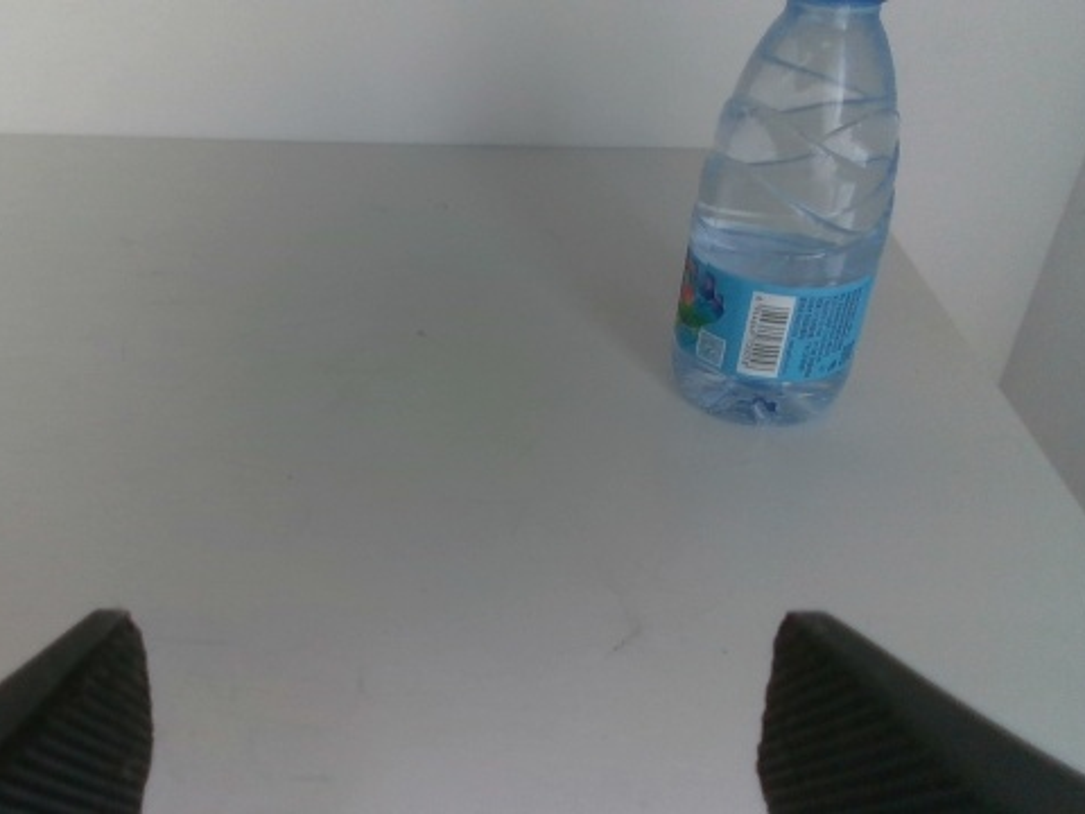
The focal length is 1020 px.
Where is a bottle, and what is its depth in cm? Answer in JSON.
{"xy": [799, 177], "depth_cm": 33.0}
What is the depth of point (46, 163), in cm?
60.1
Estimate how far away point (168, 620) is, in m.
0.319
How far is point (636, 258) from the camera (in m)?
0.516
